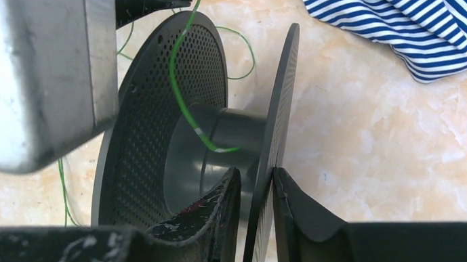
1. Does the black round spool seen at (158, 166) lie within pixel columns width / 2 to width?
no
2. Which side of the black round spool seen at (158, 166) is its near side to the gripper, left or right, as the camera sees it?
right
